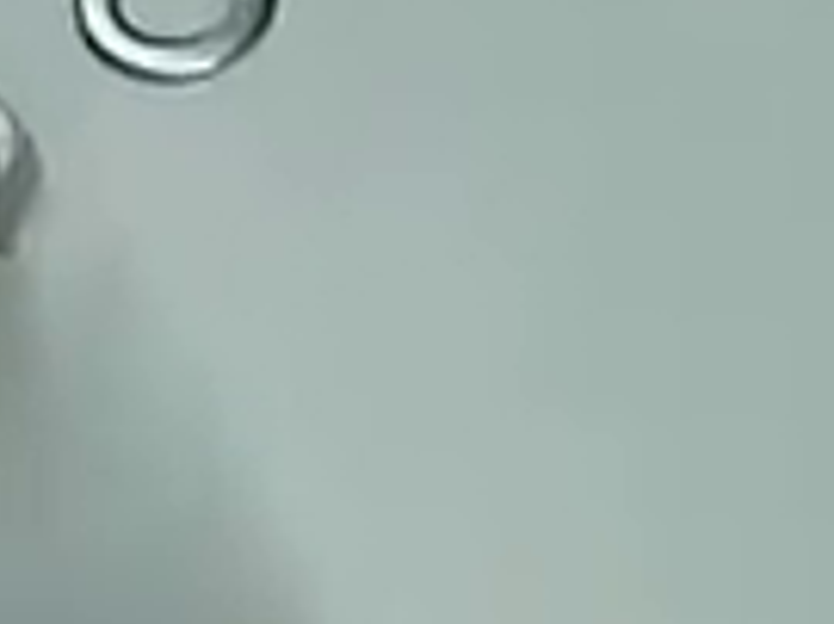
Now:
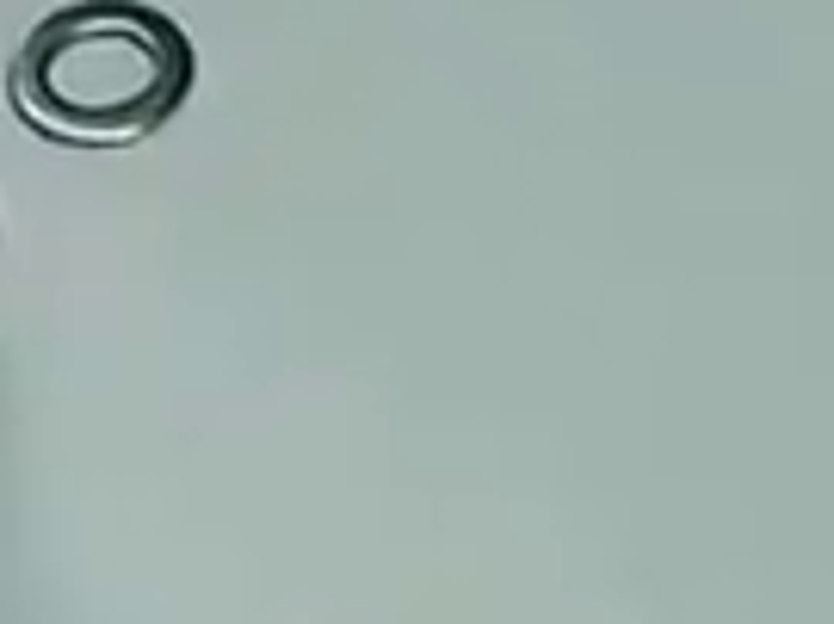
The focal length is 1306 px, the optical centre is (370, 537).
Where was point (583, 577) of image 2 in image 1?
out of view
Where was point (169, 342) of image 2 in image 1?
[214, 311]
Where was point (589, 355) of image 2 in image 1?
[669, 375]
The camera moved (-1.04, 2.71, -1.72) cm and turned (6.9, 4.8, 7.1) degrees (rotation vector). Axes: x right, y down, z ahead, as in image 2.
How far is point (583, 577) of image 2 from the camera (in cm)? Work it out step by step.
Match in image 1: out of view, so can't triangulate
Estimated depth ≈ 21.6 cm
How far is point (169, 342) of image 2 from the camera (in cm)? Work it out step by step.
Match in image 1: (214, 311)
Lens distortion: small
Corrected for the turn = (214, 311) rotated by (-6.9, -4.8, -7.1) degrees = (87, 496)
Parallax in y = 496 - 342 = 154 px
Pixels from centre = 496 - 537 = -41 px
Depth = (focal length × move down - pixels from centre × move ahead) / parallax = (1306 × 2.71 - (-41) × (-1.72)) / 154 = (3539.26 - 70.52) / 154 = 3468.74 / 154 = 22.5 cm
